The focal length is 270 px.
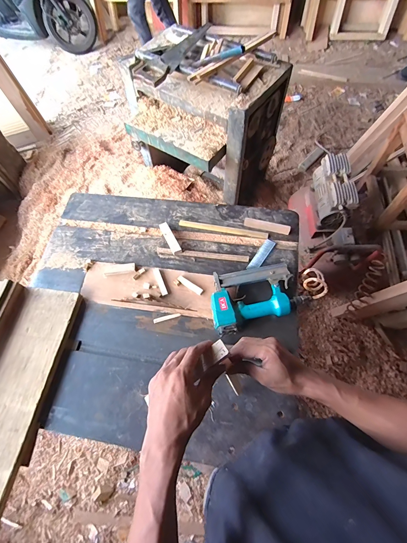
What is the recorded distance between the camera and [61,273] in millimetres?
827

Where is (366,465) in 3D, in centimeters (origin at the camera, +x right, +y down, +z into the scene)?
(19.2, 22.8, 31.6)

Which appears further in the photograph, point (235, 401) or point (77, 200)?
point (77, 200)

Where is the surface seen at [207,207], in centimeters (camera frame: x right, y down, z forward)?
(1.2, -21.1, 89.0)

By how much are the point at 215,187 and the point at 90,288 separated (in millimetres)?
1093

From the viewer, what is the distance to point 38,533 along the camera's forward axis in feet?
3.816

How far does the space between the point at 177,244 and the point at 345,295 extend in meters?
1.030

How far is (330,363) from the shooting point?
1.274 m

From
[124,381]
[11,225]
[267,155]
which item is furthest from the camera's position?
[11,225]

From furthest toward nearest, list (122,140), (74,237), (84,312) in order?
1. (122,140)
2. (74,237)
3. (84,312)

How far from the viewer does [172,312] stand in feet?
2.444

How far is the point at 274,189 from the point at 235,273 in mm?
1226

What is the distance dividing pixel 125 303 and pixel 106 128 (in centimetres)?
220.8

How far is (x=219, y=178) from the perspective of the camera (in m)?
1.722

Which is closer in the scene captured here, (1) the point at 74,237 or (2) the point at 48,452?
(1) the point at 74,237

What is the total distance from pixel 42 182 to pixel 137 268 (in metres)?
1.593

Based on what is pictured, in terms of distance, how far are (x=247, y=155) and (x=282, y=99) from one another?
29.8 centimetres

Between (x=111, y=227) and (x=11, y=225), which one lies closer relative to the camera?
(x=111, y=227)

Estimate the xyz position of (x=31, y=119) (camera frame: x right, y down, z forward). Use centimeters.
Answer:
(-143.2, -126.4, 223.3)

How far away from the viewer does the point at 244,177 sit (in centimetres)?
154.9

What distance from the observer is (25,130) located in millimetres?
2284

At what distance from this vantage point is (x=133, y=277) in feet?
2.616

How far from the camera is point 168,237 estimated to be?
0.835 metres
